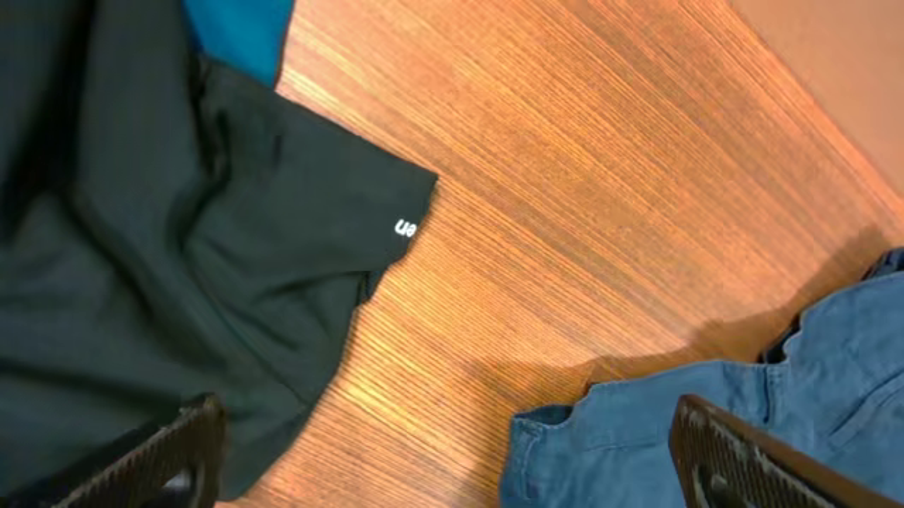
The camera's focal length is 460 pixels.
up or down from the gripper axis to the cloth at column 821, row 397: Down
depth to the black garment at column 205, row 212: 21.3 centimeters
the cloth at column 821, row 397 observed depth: 34.2 centimeters
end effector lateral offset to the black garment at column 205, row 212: 11.5 centimeters to the left
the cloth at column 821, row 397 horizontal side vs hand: Right
